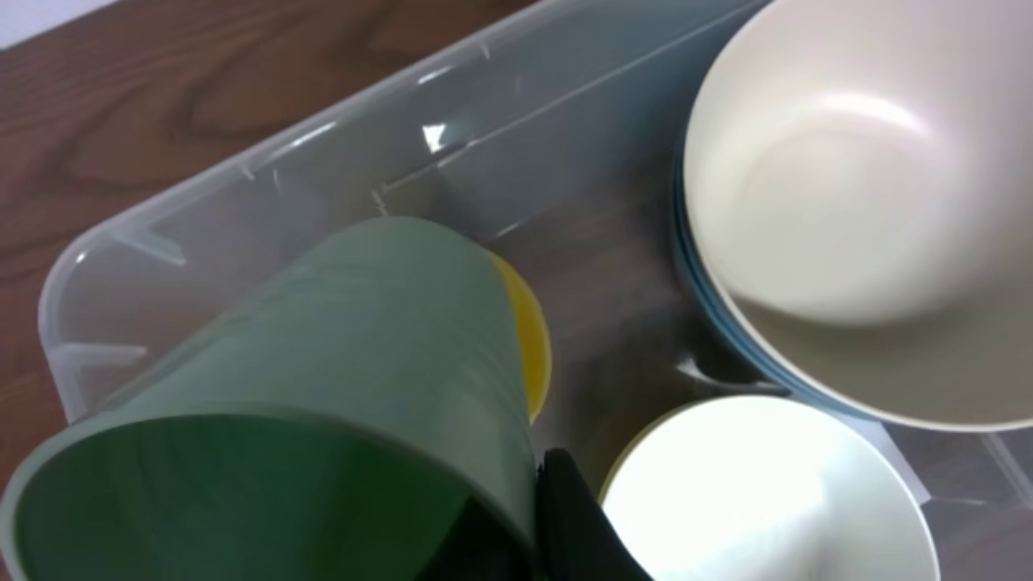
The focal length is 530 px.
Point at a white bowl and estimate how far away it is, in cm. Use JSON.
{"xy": [754, 494], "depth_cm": 25.2}
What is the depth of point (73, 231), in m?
0.305
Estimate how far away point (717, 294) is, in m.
0.180
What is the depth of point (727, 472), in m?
0.252
